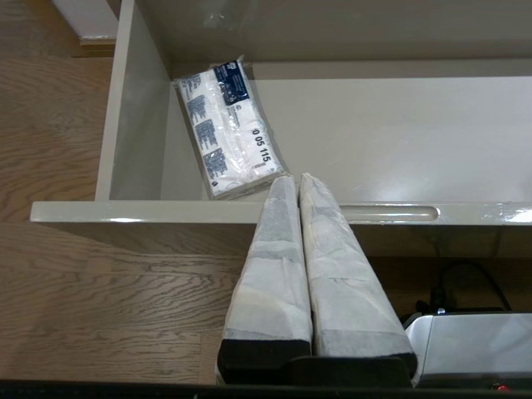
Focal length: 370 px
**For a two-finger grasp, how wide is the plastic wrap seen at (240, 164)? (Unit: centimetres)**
Approx. 9.9 cm.

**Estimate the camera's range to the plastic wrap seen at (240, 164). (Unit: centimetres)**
Approx. 49.0 cm.

